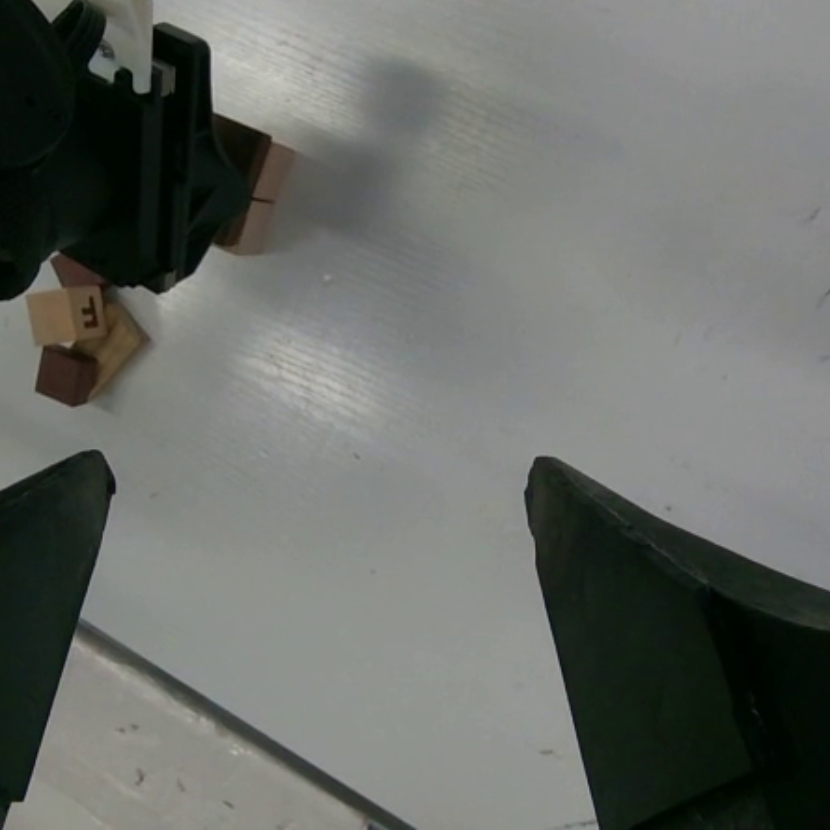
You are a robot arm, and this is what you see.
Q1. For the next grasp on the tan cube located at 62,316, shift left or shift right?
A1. left

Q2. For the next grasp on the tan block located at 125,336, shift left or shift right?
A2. left

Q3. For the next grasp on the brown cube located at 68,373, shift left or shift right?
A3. left

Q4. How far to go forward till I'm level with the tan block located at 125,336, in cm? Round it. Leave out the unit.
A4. 22

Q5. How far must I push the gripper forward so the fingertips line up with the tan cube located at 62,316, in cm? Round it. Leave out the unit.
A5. 21

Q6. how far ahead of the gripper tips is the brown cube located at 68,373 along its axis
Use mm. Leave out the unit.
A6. 198

